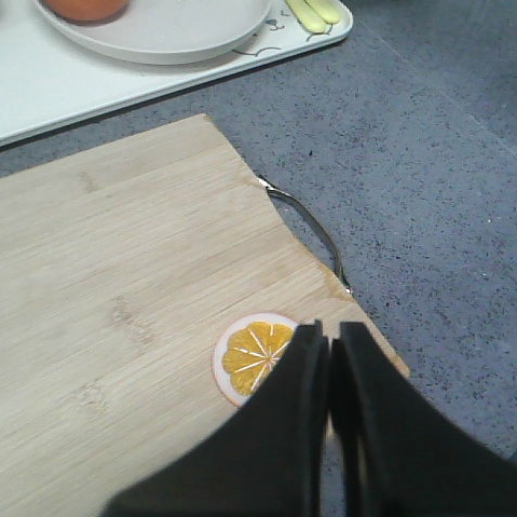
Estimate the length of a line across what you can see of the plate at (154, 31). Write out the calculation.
True span ≈ 14.5 cm
Edges: (62, 32), (253, 32)
Span in the image = 253 − 62 = 191 px
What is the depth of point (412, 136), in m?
0.44
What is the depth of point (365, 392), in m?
0.09
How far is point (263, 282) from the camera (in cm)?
32.0
